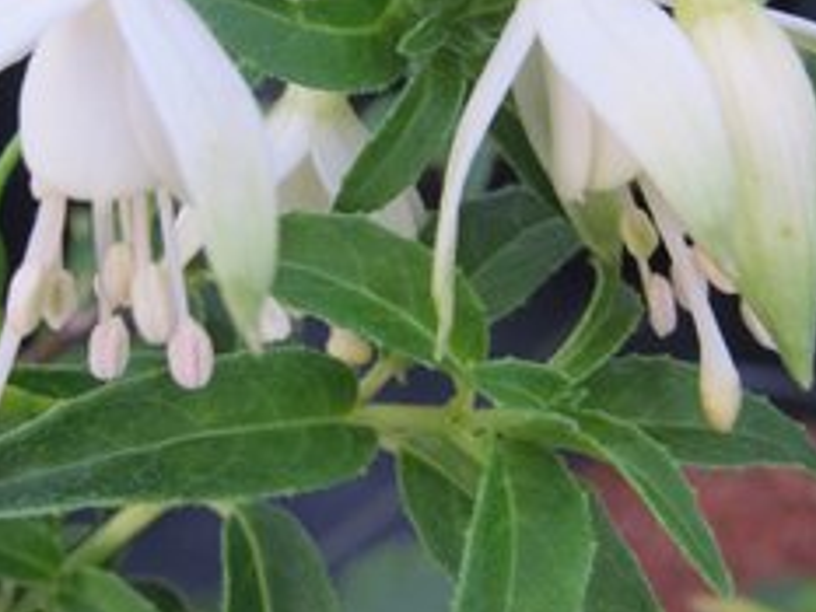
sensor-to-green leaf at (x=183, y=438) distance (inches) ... 6.4
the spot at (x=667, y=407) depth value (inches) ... 6.7
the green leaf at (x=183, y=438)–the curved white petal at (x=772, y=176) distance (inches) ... 1.4
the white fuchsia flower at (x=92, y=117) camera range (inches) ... 6.2
